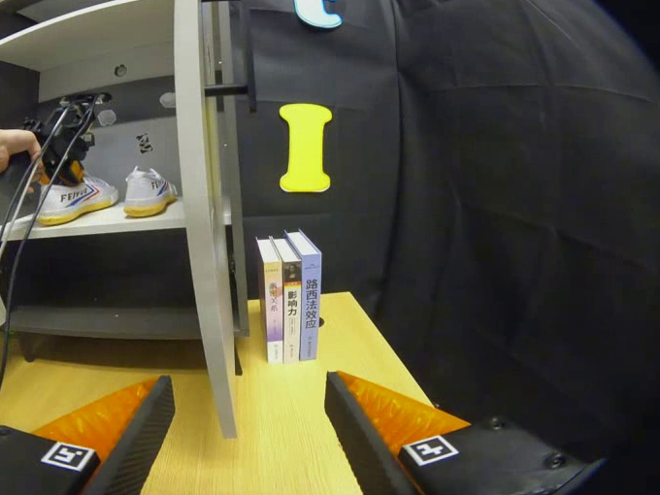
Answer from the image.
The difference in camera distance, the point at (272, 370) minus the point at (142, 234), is -13 cm.
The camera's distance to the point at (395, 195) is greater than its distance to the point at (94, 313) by 58 cm.
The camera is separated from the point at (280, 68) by 75 cm.
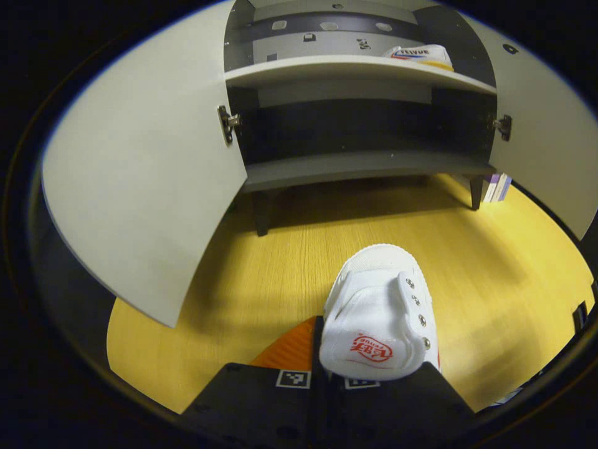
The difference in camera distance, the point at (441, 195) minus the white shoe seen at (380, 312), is 27 cm.
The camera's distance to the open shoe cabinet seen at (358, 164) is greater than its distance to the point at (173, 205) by 13 cm.
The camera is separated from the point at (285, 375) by 7 cm.
